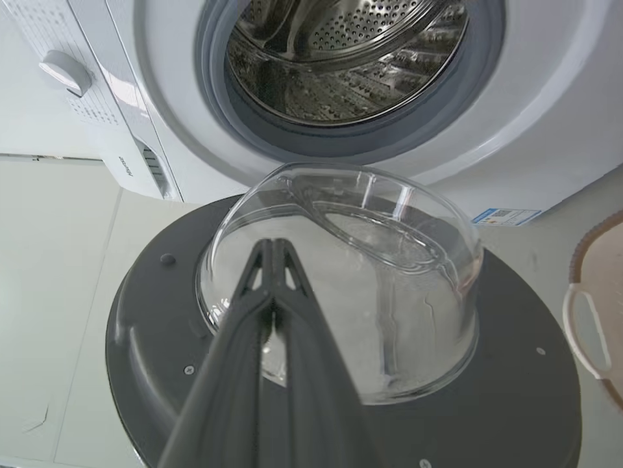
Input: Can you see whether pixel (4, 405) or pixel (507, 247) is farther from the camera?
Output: pixel (4, 405)
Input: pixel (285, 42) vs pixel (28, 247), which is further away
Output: pixel (28, 247)
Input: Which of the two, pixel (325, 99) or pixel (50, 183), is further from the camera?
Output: pixel (50, 183)
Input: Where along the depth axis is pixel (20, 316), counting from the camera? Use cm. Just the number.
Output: 109.2
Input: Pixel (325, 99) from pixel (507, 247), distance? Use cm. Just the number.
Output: 54.5
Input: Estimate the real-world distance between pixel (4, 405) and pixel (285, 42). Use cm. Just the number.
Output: 147.0
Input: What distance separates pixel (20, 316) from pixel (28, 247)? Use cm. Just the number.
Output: 30.0
